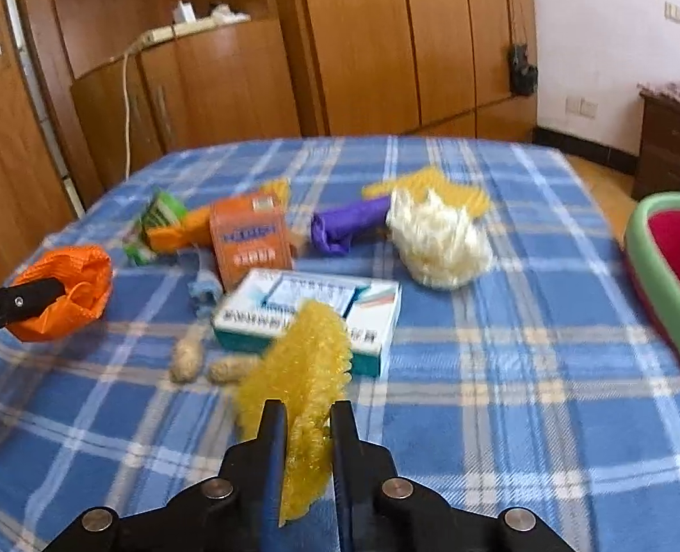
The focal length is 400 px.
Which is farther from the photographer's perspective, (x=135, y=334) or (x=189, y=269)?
(x=189, y=269)

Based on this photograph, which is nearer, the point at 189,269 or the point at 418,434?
the point at 418,434

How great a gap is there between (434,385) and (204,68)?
87.3 centimetres

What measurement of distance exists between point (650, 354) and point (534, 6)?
2179mm

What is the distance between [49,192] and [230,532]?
3.170 ft

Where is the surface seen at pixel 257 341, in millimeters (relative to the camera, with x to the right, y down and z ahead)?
(-40, 32, 191)

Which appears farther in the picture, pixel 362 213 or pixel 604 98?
pixel 604 98

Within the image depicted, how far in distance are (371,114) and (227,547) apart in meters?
1.11

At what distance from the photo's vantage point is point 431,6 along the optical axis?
1.04m

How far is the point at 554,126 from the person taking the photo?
6.208 feet

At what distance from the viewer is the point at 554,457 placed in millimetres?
134

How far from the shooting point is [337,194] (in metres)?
0.35

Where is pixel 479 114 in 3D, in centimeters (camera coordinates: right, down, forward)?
(57.8, -66.7, 146.2)

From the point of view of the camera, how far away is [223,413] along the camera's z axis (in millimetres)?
172

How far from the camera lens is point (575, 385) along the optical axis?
16.0 centimetres

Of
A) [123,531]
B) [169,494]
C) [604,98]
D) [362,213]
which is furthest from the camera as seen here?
[604,98]

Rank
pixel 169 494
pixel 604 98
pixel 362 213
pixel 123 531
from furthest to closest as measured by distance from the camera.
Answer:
pixel 604 98
pixel 362 213
pixel 169 494
pixel 123 531

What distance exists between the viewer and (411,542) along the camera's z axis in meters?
0.06

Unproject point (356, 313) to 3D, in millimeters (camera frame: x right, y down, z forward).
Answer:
(8, 18, 191)

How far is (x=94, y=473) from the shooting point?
5.70 inches

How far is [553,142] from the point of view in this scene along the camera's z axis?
1934 millimetres

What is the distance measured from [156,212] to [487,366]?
0.822 ft

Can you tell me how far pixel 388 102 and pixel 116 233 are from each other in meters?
0.93
